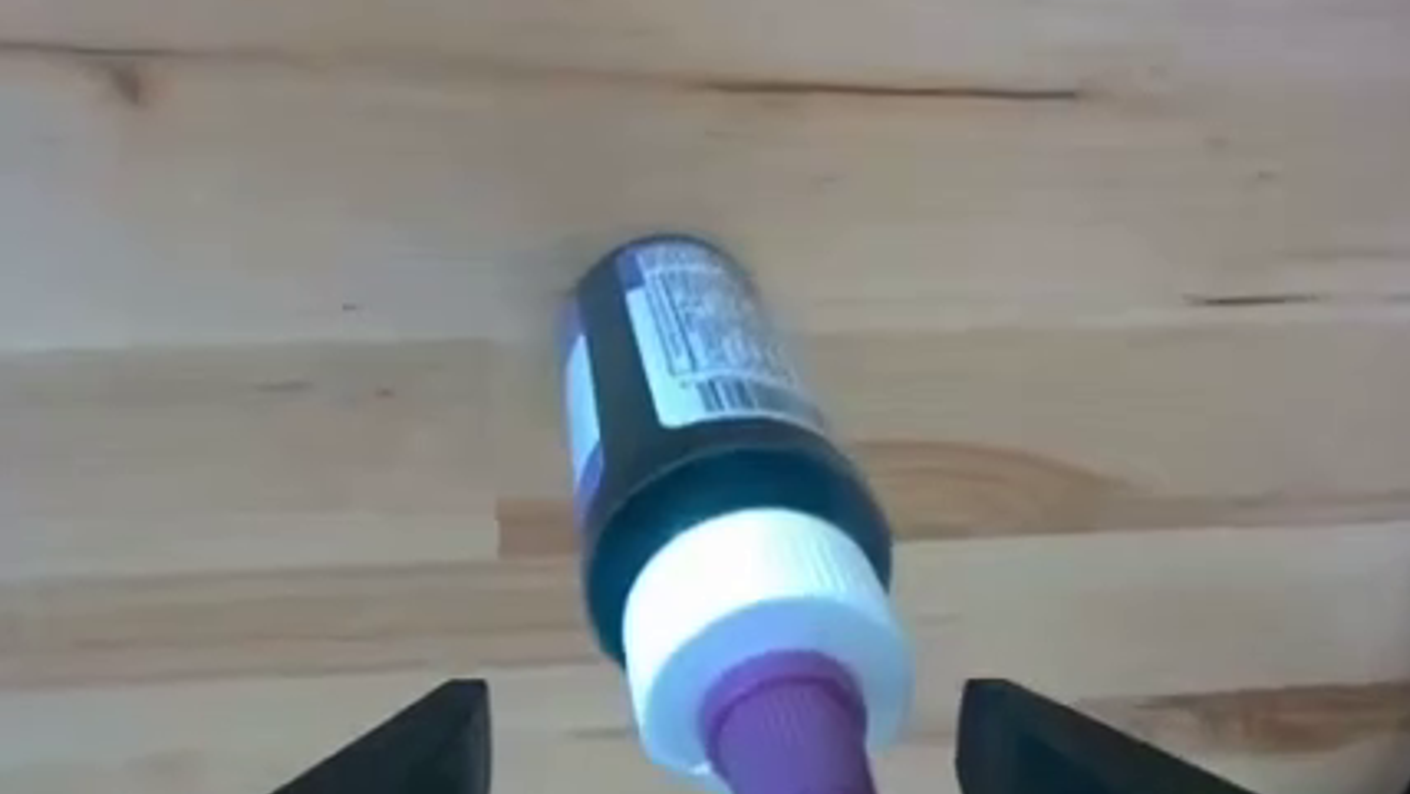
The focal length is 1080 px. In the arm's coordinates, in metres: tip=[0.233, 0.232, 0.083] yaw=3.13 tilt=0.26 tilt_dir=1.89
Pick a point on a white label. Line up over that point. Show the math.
White label: pixel (723, 377)
Going straight down, the gripper lands at: (666, 366)
Offset right in the picture ≈ 0.001 m
Offset up in the picture ≈ 0.025 m
Picture right, in the arm's axes = (cos(yaw), sin(yaw)) = (cos(3.13), sin(3.13)) = (-1.000, 0.012)
Picture up, in the arm's axes = (-sin(yaw), cos(yaw)) = (-0.012, -1.000)
Move = offset right × picture right + offset up × picture up = 0.001 × (-1.000, 0.012) + 0.025 × (-0.012, -1.000) = (-0.001, -0.025) m
Target = tip + move = (0.233, 0.232) + (-0.001, -0.025) = (0.232, 0.207) m
Length of the move = √((-0.001)² + (-0.025)²) = 0.025 m
Lined up before the move (within 0.02 m)? 0.025 ≥ 0.02, so no
